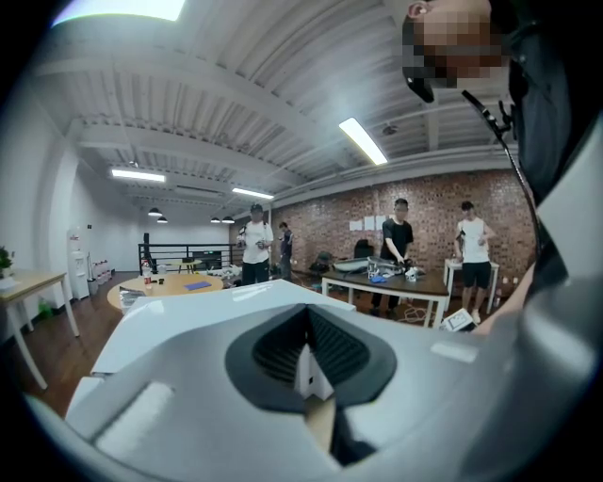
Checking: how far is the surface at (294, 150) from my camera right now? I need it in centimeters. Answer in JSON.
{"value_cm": 269.2}
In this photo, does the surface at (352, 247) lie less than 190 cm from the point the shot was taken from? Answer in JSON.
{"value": false}
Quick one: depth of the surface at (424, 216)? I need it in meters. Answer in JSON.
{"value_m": 2.250}
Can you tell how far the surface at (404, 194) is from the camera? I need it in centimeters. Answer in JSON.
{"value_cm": 248.8}
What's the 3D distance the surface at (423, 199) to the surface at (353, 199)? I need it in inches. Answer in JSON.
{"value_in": 59.7}
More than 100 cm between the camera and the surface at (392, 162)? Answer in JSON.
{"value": true}
